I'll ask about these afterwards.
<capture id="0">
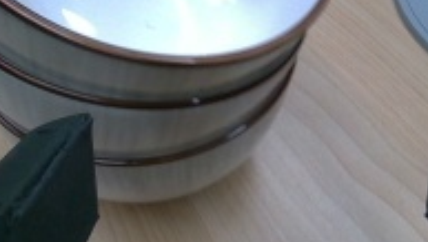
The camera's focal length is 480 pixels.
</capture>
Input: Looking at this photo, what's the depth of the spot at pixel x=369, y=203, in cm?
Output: 21.0 cm
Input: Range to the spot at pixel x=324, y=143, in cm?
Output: 22.7 cm
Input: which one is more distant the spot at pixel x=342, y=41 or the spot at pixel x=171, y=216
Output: the spot at pixel x=342, y=41
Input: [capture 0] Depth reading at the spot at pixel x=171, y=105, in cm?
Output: 12.3 cm
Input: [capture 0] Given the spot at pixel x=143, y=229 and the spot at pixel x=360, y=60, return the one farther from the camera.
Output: the spot at pixel x=360, y=60
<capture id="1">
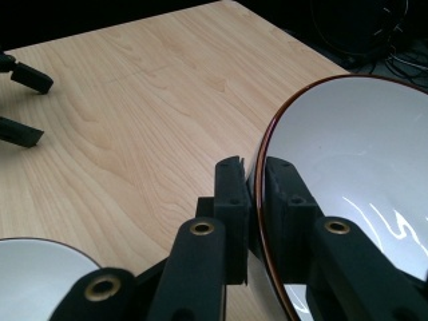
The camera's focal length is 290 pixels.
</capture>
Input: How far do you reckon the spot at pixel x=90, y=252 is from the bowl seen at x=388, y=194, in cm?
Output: 22.9 cm
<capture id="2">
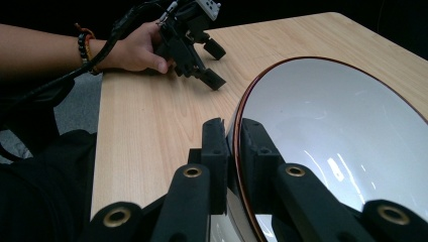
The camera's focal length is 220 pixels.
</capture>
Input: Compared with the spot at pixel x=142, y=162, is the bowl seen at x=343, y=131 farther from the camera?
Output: nope
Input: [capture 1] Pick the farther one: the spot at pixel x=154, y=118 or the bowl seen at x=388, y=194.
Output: the spot at pixel x=154, y=118
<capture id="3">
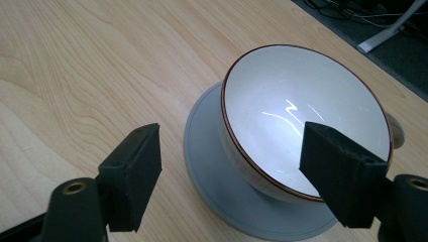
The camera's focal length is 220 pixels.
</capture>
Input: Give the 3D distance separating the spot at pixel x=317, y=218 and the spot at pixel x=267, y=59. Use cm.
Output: 13.3 cm
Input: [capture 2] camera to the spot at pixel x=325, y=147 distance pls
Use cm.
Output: 18.1 cm
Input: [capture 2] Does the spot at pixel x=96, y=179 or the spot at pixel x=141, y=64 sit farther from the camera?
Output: the spot at pixel x=141, y=64
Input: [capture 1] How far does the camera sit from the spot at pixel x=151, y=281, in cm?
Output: 6.5 cm
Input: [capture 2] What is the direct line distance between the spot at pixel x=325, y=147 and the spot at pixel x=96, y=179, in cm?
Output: 24.8 cm
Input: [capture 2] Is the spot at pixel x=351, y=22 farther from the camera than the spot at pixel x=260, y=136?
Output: yep
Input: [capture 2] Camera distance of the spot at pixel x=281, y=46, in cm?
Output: 46.8 cm
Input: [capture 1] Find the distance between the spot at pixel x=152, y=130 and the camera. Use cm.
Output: 33.9 cm
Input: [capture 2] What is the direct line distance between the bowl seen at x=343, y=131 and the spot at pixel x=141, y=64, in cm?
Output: 30.6 cm
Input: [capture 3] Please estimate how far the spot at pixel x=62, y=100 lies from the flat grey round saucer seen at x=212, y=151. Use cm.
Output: 14.2 cm
